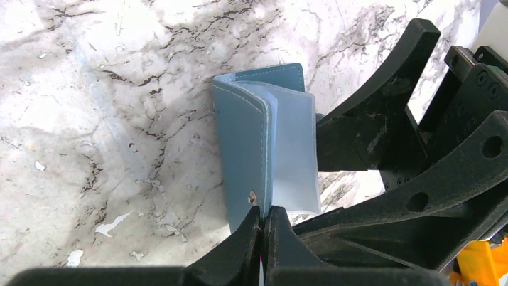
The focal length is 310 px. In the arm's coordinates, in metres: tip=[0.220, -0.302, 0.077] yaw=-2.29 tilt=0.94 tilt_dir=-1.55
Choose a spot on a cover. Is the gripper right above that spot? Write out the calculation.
Cover: at (246, 146)
Where the gripper would land: (193, 182)
Error right in the picture ≈ 0.001 m
Error up in the picture ≈ 0.030 m
Picture right, in the arm's axes = (cos(yaw), sin(yaw)) = (cos(-2.29), sin(-2.29)) = (-0.659, -0.752)
Picture up, in the arm's axes = (-sin(yaw), cos(yaw)) = (0.752, -0.659)
Move = error right · picture right + error up · picture up = 0.001 · (-0.659, -0.752) + 0.030 · (0.752, -0.659) = (0.022, -0.021) m
Target = tip + move = (0.220, -0.302) + (0.022, -0.021) = (0.242, -0.323) m
Length of the move = √(0.022² + (-0.021)²) = 0.030 m
Lined up (within 0.02 m)? 0.030 ≥ 0.02, so no
